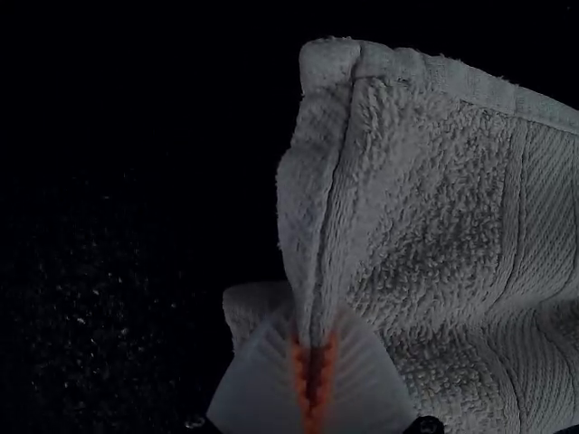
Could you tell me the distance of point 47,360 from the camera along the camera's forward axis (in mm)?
128

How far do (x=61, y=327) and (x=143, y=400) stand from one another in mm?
33

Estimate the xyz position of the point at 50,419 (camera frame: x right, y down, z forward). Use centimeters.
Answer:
(-8.7, 6.4, 12.9)

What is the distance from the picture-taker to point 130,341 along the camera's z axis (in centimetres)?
13.2

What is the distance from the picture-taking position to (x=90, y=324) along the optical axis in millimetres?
130

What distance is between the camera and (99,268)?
5.09 inches

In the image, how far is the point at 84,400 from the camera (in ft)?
0.428

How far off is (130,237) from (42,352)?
0.162ft

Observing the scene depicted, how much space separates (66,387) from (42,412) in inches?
0.64

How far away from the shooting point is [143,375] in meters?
0.133

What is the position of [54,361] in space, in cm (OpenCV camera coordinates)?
(-8.1, 4.2, 12.8)

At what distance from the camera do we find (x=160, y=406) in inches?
5.30

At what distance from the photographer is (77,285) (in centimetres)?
12.8

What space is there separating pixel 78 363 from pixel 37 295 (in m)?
0.024

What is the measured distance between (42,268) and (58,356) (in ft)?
0.091

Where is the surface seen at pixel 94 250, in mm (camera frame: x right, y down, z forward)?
(-63, 7, 129)

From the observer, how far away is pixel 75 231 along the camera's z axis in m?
0.127
